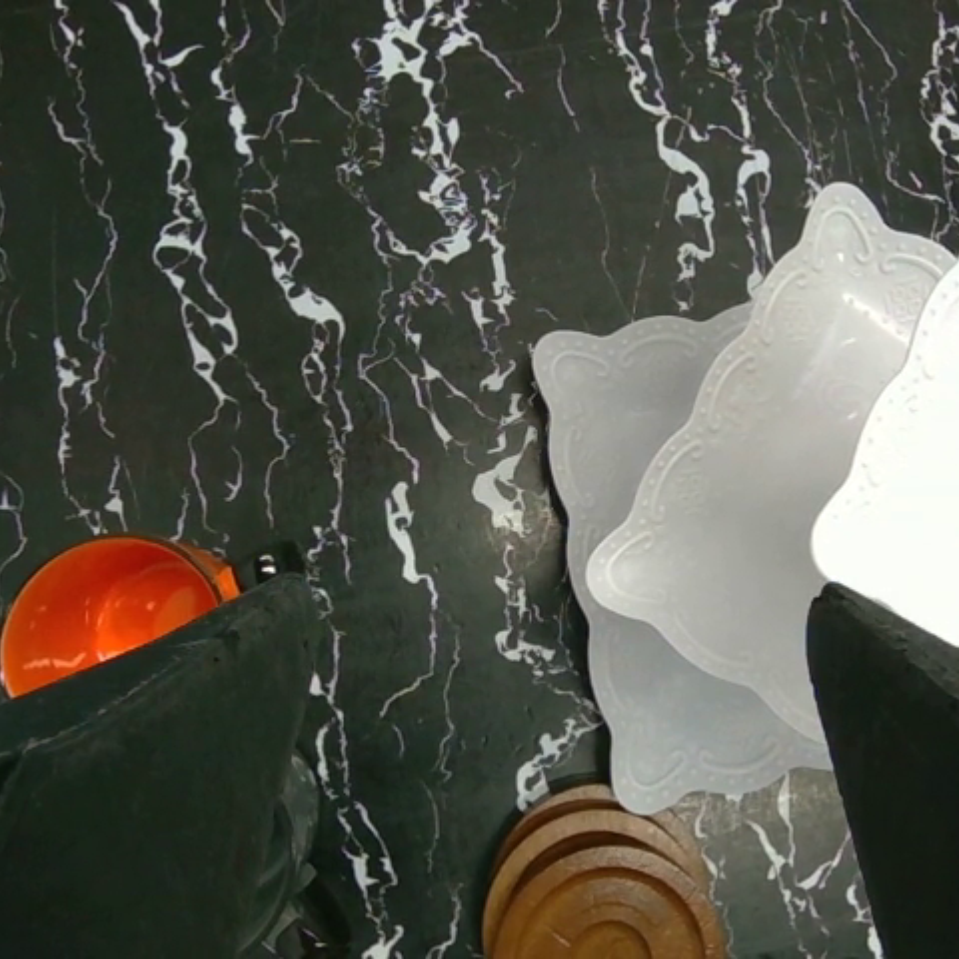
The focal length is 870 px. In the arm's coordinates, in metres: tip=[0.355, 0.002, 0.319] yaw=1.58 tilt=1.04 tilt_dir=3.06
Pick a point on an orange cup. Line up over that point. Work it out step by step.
Orange cup: pixel (124, 588)
Going straight down, the gripper lands at: (480, 611)
Gap right in the picture ~ -0.167 m
Gap up in the picture ~ 0.011 m
Picture right, in the arm's axes = (cos(yaw), sin(yaw)) = (cos(1.58), sin(1.58)) = (-0.009, 1.000)
Picture up, in the arm's axes = (-sin(yaw), cos(yaw)) = (-1.000, -0.009)
Move = gap right * picture right + gap up * picture up = -0.167 * (-0.009, 1.000) + 0.011 * (-1.000, -0.009) = (-0.009, -0.167) m
Target = tip + move = (0.355, 0.002) + (-0.009, -0.167) = (0.346, -0.165) m
Distance to move = sqrt((-0.009)**2 + (-0.167)**2) = 0.167 m
Lined up before moving (within 0.02 m)? 0.167 >= 0.02, so no
